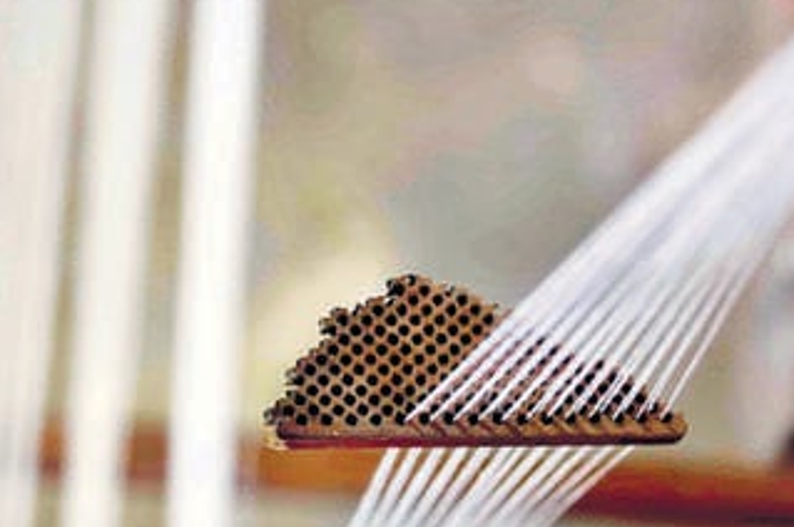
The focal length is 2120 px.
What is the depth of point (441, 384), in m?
1.01
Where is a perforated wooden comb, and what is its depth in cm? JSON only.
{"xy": [424, 354], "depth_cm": 101.7}
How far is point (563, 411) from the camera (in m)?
1.05
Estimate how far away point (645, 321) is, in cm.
121.4
